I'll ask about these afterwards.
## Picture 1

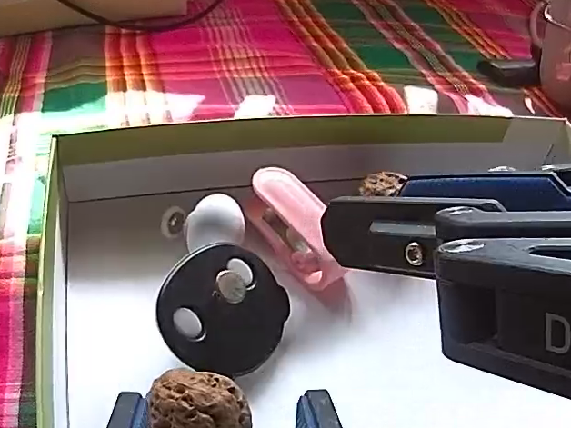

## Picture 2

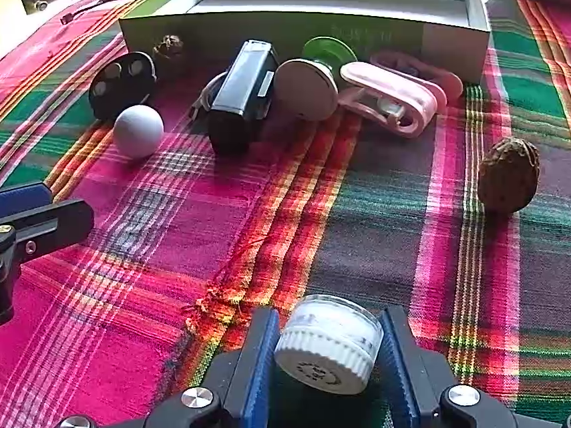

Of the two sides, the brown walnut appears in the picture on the right.
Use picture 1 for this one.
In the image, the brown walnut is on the left.
